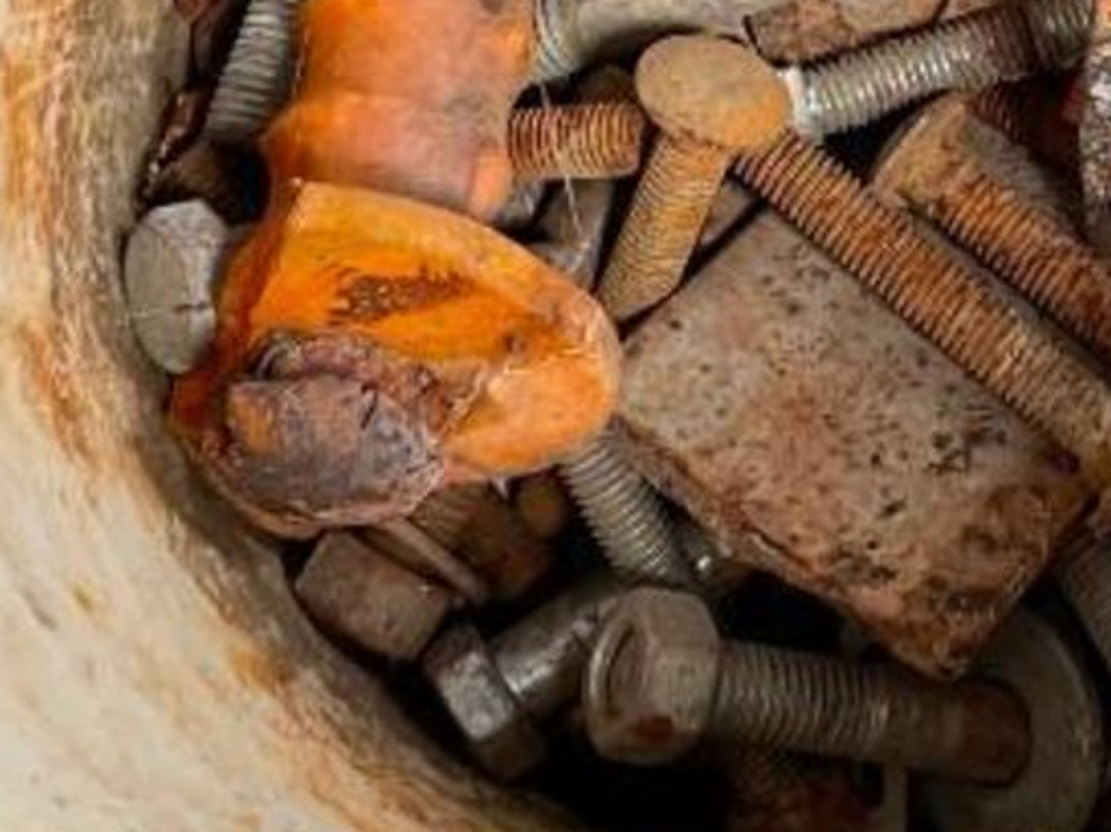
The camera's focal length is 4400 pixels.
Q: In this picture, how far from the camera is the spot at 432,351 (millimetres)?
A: 686 millimetres
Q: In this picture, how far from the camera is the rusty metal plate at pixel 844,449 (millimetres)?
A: 765 millimetres
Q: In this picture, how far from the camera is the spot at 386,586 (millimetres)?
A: 744 millimetres
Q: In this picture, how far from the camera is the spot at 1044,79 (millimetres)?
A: 797 millimetres
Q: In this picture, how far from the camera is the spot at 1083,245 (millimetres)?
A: 773 millimetres
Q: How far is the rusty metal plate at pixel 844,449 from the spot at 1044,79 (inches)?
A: 3.1 inches
